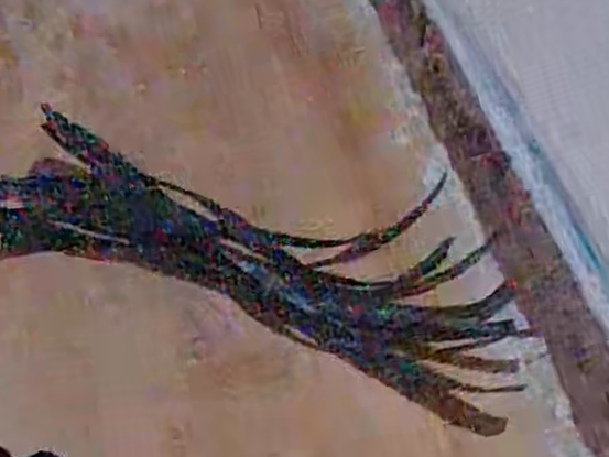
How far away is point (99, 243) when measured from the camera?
1.711 ft

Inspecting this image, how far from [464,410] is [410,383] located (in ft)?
0.109

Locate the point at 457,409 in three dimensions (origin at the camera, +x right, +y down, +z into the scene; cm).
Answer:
(8.6, 10.1, 48.0)

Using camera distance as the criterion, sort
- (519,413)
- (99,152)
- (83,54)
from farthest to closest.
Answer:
(83,54)
(99,152)
(519,413)

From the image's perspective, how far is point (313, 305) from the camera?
51.0cm

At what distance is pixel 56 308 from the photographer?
50.1cm

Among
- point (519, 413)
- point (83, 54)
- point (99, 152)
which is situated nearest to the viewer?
point (519, 413)

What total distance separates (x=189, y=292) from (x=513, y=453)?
8.13 inches

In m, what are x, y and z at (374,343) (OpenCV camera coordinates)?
(0.041, 0.067, 0.500)

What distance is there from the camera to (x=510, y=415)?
1.562ft

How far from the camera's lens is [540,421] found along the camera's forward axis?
47.3 cm

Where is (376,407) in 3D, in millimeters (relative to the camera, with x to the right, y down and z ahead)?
(40, 102, 483)

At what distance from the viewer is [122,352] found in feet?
1.631

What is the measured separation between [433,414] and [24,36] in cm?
42.8

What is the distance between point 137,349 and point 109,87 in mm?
278

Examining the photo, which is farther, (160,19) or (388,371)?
(160,19)

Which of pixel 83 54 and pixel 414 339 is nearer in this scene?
pixel 414 339

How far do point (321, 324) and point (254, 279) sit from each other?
48mm

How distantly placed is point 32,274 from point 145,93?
244mm

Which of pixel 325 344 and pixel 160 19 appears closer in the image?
pixel 325 344

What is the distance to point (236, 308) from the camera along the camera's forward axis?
50.8 cm

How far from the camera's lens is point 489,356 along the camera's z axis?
49.2 cm

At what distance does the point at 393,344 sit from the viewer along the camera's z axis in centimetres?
49.9
